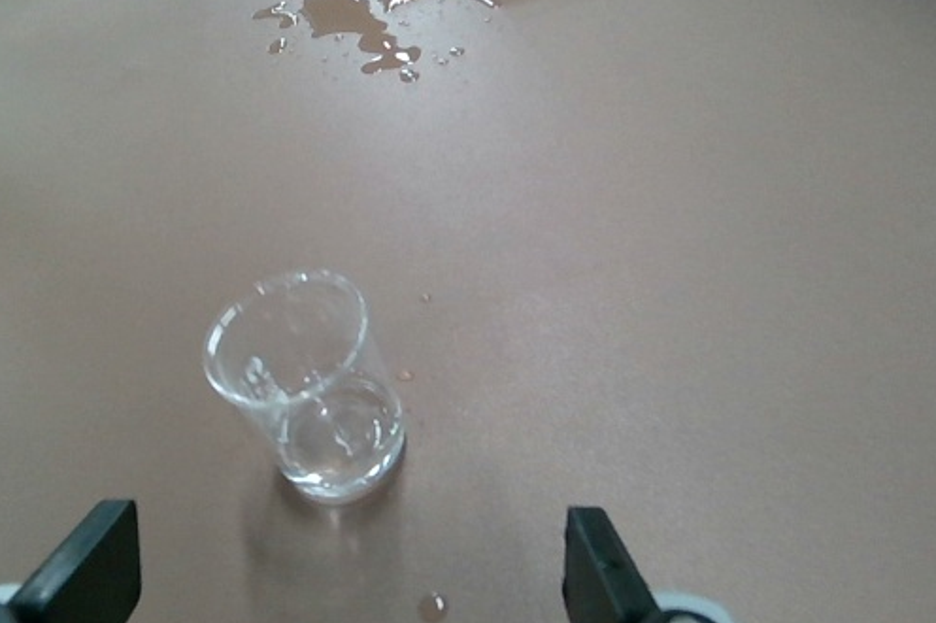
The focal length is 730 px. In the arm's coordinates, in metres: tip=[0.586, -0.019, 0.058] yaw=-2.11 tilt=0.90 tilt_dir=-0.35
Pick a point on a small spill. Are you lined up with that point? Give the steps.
Small spill: at (433, 608)
Spot straight below the gripper: (416, 605)
Offset right in the image ≈ 0.005 m
Offset up in the image ≈ -0.002 m
Image right, in the arm's axes = (cos(yaw), sin(yaw)) = (cos(-2.11), sin(-2.11)) = (-0.513, -0.858)
Image up, in the arm's axes = (-sin(yaw), cos(yaw)) = (0.858, -0.513)
Move = offset right × image right + offset up × image up = 0.005 × (-0.513, -0.858) + (-0.002) × (0.858, -0.513) = (-0.004, -0.003) m
New position = tip + move = (0.586, -0.019) + (-0.004, -0.003) = (0.582, -0.022) m
Distance to move = √((-0.004)² + (-0.003)²) = 0.005 m
Lined up (within 0.02 m)? 0.005 < 0.02, so yes
